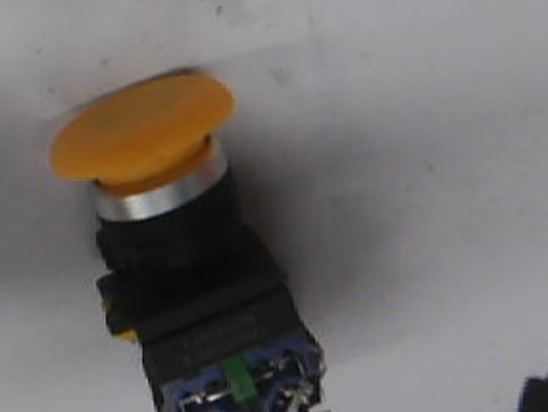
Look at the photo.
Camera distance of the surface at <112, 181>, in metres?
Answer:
About 0.181 m.
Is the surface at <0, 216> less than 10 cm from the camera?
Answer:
no
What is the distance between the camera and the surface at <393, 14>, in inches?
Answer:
Roughly 8.4 in from the viewpoint.
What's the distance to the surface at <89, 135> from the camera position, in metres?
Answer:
0.185 m.
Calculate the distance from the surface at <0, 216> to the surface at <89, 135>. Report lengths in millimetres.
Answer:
Straight line: 35 mm.
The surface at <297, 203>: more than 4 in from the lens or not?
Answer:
yes
